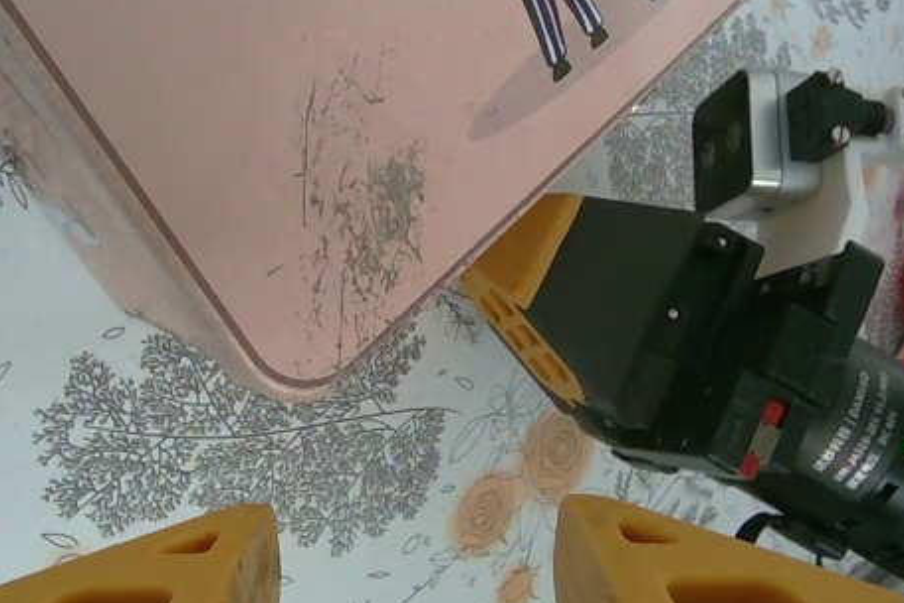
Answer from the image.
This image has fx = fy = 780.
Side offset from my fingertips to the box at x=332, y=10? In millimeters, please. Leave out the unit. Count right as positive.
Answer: -15
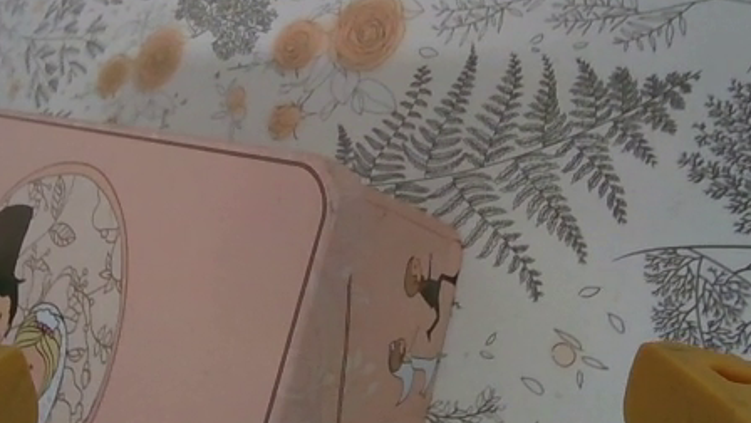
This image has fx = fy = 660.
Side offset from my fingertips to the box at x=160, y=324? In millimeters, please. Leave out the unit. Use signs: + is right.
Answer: -51
